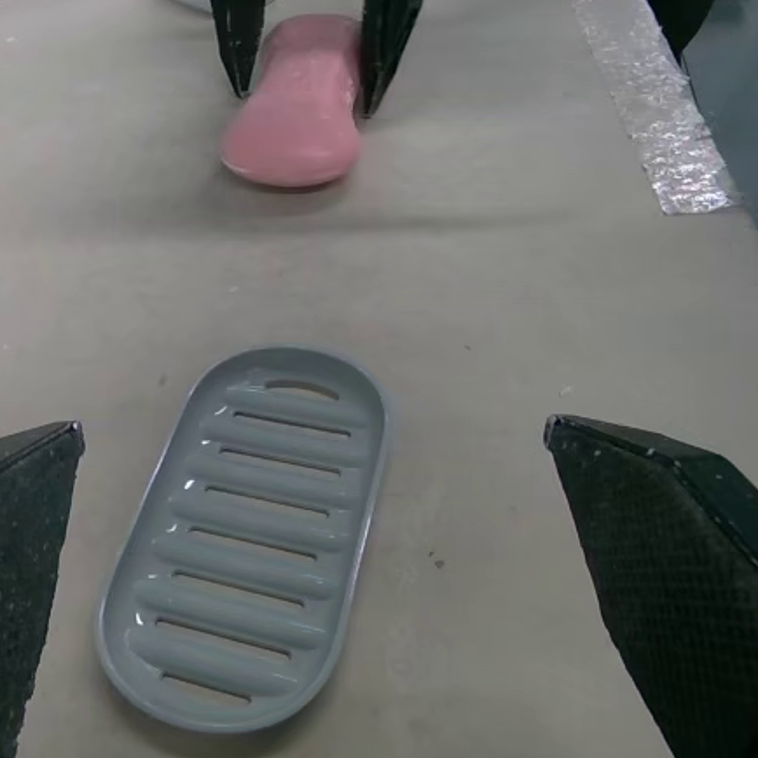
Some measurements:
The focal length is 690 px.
How long is the grey ribbed tray physically?

0.100 m

Quick one: is the grey ribbed tray under 0.03 m wide? True or false?

false

